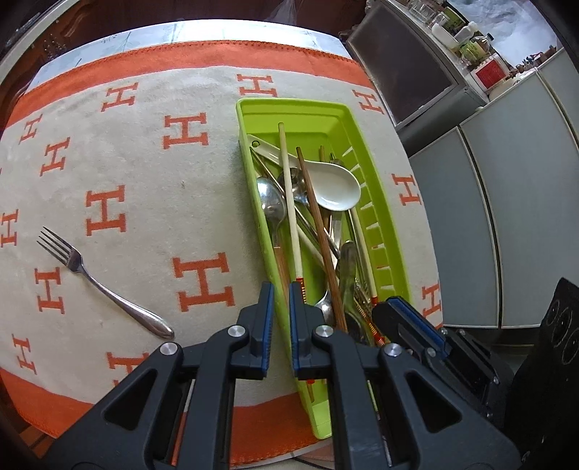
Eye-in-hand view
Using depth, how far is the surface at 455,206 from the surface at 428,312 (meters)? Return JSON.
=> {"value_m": 0.406}
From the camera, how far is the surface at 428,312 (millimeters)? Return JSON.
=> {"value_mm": 226}
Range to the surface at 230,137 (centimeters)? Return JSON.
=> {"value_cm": 20.5}
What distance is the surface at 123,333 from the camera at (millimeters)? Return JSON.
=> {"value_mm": 136}
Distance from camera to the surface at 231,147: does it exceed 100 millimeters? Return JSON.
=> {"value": true}
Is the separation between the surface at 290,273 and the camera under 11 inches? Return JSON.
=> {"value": true}
